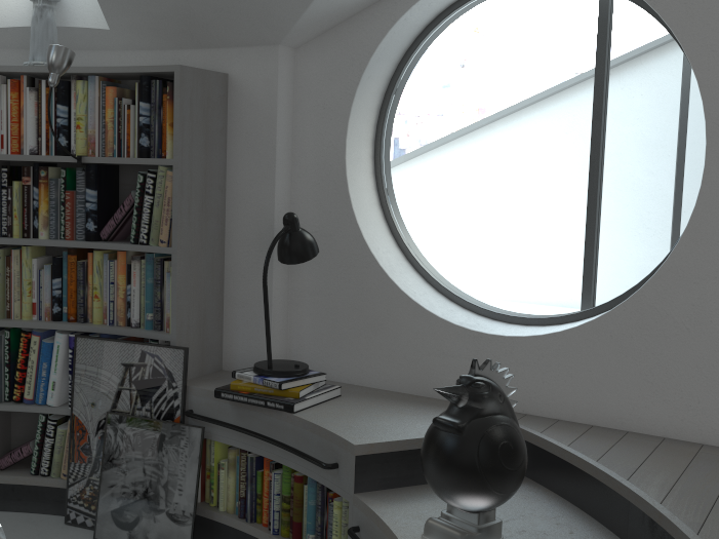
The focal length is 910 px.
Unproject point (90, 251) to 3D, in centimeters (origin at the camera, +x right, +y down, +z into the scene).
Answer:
(-127, -9, 425)

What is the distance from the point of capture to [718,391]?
3293mm

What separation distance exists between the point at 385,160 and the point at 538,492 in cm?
1869

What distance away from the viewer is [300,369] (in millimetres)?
3683

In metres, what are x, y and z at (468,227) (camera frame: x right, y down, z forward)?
(2.86, -1.11, 24.16)

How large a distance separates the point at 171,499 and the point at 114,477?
297 mm

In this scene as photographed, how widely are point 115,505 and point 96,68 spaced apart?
75.0 inches

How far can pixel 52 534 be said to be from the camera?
3963mm

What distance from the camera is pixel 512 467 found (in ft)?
8.72

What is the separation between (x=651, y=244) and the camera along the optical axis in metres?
39.1

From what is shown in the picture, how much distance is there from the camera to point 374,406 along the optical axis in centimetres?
367

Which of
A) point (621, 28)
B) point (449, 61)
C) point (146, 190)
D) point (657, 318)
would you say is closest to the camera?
point (657, 318)

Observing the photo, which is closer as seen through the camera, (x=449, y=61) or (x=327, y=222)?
(x=327, y=222)

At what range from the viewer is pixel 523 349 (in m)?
3.64

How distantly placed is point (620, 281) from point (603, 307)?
122 feet

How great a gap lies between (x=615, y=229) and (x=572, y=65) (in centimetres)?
831

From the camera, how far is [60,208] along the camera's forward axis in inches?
161

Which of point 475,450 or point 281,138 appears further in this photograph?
point 281,138

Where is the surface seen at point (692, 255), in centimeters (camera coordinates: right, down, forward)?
(119, -5, 330)

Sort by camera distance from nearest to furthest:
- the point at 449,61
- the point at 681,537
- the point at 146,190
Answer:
the point at 681,537 → the point at 146,190 → the point at 449,61

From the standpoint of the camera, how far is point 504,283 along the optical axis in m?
23.9

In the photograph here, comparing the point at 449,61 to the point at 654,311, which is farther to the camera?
the point at 449,61

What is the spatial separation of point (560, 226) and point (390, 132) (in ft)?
17.3
